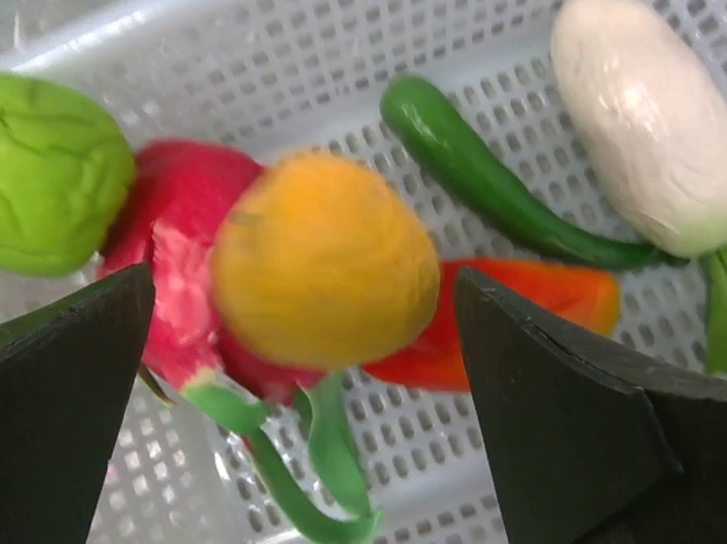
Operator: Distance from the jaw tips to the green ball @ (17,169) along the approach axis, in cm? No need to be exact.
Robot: About 3 centimetres.
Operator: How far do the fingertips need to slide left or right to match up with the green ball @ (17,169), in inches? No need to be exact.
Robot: Left: 3 inches.
